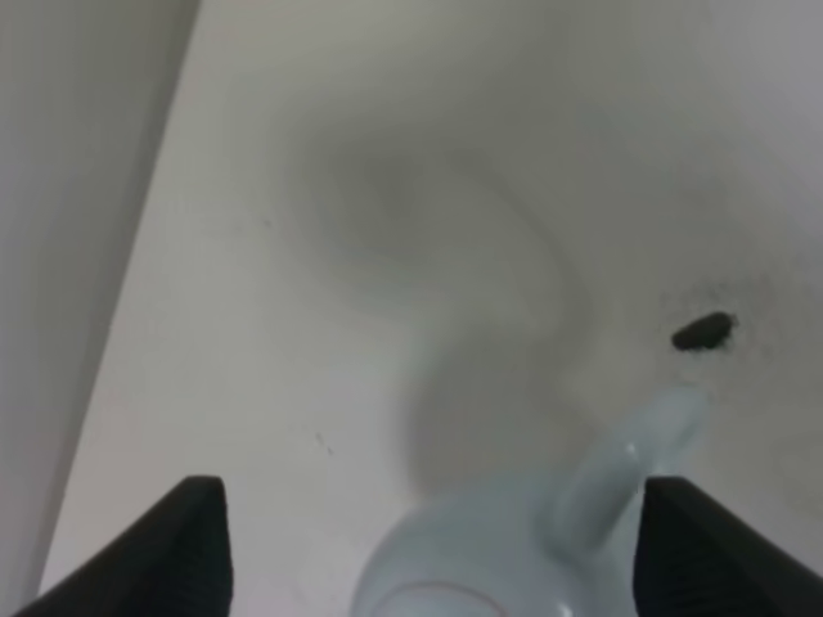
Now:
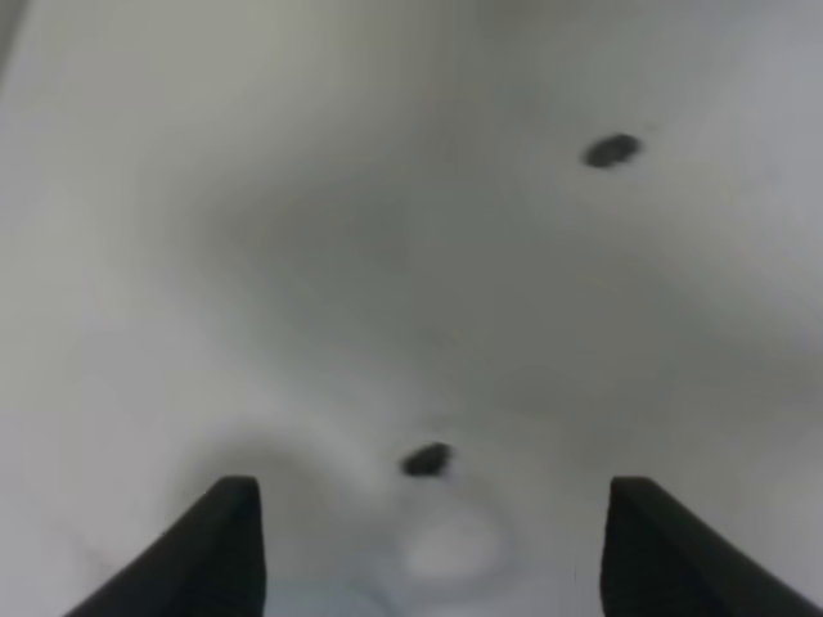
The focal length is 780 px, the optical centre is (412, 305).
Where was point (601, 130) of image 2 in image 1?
out of view
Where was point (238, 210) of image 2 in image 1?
[459, 80]
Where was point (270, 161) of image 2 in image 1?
[496, 22]
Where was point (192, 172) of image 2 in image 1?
[407, 47]
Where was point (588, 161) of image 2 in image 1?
out of view
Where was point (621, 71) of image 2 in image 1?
out of view
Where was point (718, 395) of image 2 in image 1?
out of view
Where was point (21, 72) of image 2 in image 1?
out of view
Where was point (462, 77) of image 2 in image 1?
out of view
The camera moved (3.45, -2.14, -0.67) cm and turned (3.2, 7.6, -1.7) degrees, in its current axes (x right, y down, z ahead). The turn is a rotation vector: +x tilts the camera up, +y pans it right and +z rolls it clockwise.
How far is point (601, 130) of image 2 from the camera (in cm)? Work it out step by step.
Match in image 1: out of view, so can't triangulate
Depth by eye ≈ 17.0 cm
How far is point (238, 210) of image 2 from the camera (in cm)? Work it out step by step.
Match in image 1: (459, 80)
Lens distortion: small
Corrected for the turn = (459, 80) rotated by (-3.2, -7.6, 1.7) degrees = (361, 126)
Parallax in x = 361 − 238 = 123 px
Pixels from centre = 361 − 412 = -51 px
Depth = (focal length × move right − pixels from centre × move ahead) / parallax = (780 × 3.45 − (-51) × (-0.67)) / 123 = (2691 − 34.17) / 123 = 2656.83 / 123 = 21.6 cm
